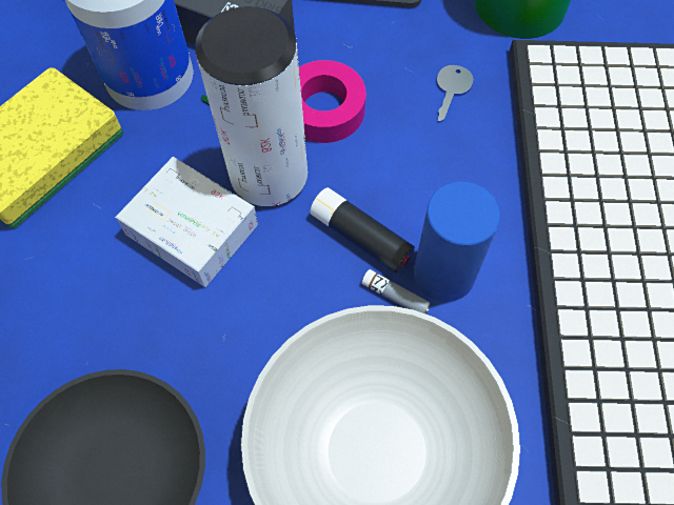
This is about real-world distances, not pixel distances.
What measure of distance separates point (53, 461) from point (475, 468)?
0.235 metres

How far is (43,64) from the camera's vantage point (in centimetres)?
53.3

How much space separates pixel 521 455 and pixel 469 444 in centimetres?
3.6

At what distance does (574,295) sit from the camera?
0.429 meters

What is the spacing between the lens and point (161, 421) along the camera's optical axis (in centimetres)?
40.8

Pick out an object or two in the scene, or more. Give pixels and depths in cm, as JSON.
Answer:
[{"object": "key", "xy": [453, 85], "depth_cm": 51.8}, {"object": "bowl", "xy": [379, 417], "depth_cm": 41.1}, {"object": "sponge", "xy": [31, 146], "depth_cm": 47.0}]

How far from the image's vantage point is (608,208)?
455 mm

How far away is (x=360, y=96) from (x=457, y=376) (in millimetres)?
210

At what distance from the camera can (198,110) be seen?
513mm

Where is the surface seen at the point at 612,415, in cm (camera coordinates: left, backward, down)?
(-15.7, -39.7, 9.3)

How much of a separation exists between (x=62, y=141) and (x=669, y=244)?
0.400 meters

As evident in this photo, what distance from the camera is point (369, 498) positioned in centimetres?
39.1

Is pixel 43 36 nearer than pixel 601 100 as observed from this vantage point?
No

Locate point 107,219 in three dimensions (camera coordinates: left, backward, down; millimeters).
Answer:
(152, -475, -22)

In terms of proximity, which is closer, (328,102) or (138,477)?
(138,477)

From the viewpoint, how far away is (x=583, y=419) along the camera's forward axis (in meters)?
0.396

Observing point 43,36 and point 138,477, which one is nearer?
point 138,477

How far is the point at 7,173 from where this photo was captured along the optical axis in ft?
1.513
